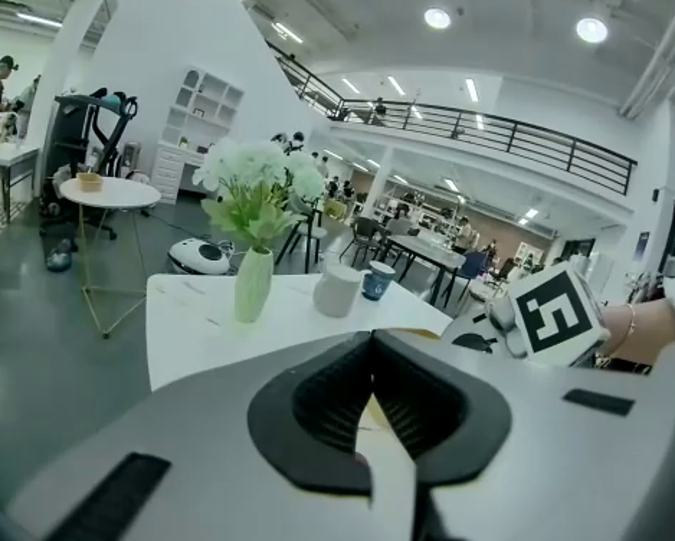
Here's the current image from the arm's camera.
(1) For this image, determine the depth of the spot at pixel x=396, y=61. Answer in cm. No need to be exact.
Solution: I'd estimate 342 cm.
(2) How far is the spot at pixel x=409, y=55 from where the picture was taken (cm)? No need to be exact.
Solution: Depth: 320 cm.
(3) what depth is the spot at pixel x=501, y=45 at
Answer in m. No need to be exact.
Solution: I'd estimate 2.04 m.
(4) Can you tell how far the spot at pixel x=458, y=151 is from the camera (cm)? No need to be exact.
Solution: Roughly 349 cm.
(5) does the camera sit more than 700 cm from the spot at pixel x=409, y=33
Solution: no
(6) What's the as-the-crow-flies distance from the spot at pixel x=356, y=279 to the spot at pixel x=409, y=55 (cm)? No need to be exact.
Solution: About 571 cm apart.
